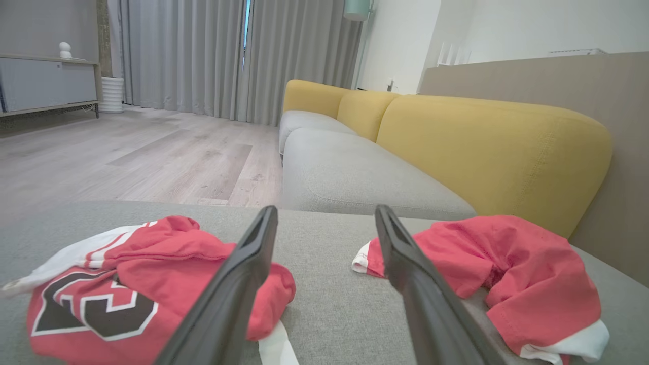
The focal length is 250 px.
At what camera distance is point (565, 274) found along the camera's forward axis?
0.255 m

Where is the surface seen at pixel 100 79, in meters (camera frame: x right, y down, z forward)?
(-2.024, -1.041, 2.139)

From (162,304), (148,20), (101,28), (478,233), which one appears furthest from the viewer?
(148,20)

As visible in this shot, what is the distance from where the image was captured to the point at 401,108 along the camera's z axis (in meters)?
1.433

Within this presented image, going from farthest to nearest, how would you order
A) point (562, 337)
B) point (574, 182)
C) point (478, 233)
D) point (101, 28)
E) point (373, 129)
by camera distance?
point (101, 28)
point (373, 129)
point (574, 182)
point (478, 233)
point (562, 337)

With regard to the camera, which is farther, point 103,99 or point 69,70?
point 103,99

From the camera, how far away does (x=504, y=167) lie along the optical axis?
0.742 meters

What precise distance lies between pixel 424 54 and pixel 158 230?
6.738 ft

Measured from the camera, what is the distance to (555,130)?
0.646 m

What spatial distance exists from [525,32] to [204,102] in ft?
10.996

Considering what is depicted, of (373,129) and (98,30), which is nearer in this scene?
(373,129)

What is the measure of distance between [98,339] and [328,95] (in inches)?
109.91

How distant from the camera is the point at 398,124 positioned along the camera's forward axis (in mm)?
1432

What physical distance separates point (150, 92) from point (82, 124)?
136.7 centimetres

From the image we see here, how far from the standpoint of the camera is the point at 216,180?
1425 mm

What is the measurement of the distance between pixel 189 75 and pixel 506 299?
149.61 inches

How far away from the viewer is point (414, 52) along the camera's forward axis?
1902mm

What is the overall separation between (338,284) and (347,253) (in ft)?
0.219

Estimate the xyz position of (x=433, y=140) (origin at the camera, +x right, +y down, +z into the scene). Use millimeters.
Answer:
(484, -239, 1097)

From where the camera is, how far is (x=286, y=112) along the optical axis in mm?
2535

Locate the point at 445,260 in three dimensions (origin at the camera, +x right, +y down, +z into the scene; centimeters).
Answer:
(14.3, 7.9, 29.1)

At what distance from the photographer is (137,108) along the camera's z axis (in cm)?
294.0
